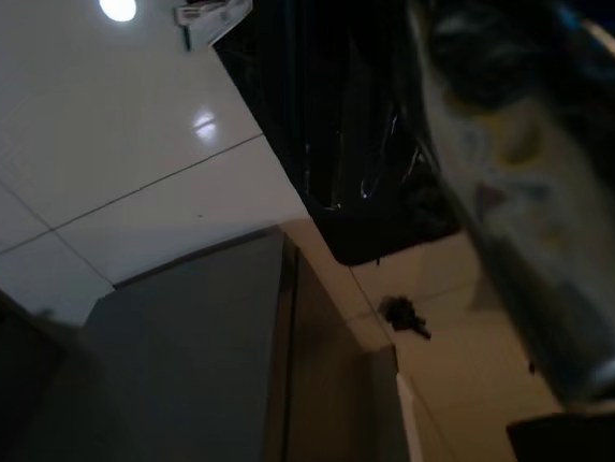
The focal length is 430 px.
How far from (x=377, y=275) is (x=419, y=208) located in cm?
20.8

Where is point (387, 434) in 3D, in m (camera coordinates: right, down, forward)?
(0.171, 0.433, 0.880)

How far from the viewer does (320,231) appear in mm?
826

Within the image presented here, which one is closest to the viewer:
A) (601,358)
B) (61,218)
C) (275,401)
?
(601,358)

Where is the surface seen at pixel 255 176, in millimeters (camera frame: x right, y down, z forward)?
(-92, -96, 760)

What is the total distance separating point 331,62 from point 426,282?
888mm

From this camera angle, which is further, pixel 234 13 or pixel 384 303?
pixel 384 303

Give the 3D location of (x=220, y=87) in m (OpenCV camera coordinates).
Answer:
(-0.134, -0.220, 0.662)

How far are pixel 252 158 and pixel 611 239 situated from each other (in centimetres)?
72.3

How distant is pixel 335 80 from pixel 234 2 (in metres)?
0.576

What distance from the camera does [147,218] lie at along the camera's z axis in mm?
815

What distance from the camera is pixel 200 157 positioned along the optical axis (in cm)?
73.9

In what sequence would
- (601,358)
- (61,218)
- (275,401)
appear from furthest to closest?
1. (61,218)
2. (275,401)
3. (601,358)

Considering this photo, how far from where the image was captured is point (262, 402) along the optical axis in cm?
52.0

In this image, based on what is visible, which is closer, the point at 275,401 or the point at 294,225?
the point at 275,401

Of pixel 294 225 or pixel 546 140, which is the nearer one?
pixel 546 140

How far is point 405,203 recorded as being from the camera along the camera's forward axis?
76.8 cm

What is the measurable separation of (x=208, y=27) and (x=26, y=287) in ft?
2.289

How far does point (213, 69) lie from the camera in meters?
0.644

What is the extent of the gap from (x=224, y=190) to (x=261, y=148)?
0.110m

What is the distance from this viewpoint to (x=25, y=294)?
930 millimetres

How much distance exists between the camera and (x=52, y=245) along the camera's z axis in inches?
33.50

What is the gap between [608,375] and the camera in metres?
0.035
